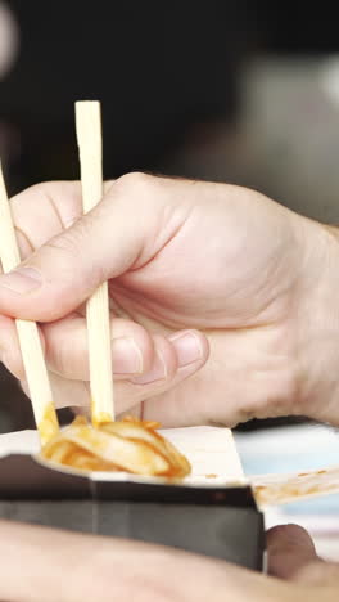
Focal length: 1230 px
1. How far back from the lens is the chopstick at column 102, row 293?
about 18.4 in
